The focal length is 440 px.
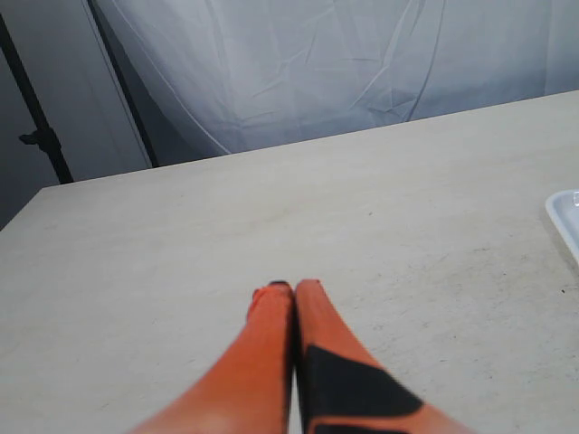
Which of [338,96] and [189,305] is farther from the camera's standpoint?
[338,96]

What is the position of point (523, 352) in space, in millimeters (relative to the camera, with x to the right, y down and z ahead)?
(169, 111, 323)

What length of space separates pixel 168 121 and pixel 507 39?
1.933 feet

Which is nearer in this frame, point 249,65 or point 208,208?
point 208,208

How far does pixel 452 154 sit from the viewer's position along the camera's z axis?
59.4 centimetres

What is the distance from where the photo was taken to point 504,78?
29.56 inches

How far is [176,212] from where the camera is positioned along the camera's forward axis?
0.590 meters

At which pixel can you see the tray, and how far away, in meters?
(565, 218), 0.434 meters

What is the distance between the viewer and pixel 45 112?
898 millimetres

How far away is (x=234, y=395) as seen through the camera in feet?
0.222

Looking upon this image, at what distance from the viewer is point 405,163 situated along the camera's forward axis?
23.41 inches

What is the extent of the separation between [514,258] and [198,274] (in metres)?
0.304

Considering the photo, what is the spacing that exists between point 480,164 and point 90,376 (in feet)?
1.585

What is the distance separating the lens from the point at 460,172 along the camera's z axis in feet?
1.803

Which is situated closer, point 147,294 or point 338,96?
point 147,294

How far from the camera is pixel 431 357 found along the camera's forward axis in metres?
0.331

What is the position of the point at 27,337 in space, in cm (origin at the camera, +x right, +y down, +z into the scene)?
(-24.7, 13.3, 42.6)

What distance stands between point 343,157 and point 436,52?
9.96 inches
